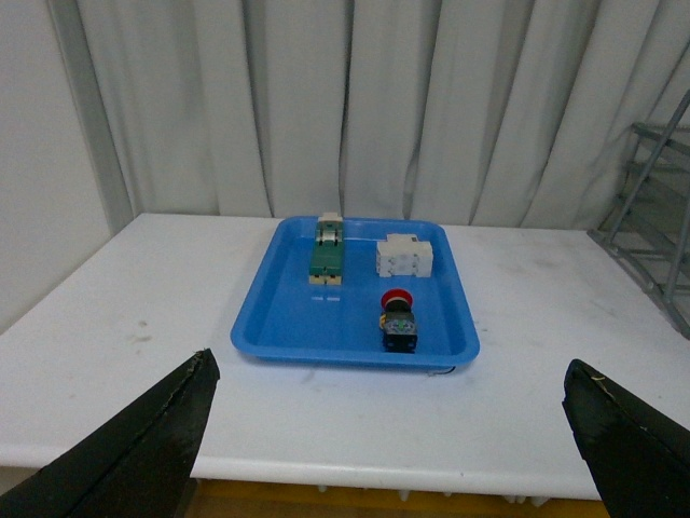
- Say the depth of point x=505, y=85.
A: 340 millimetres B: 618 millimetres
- B
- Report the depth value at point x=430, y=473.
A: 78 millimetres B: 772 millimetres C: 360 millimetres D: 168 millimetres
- C
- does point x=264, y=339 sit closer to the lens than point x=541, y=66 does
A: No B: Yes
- B
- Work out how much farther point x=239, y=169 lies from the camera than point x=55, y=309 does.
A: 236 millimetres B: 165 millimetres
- B
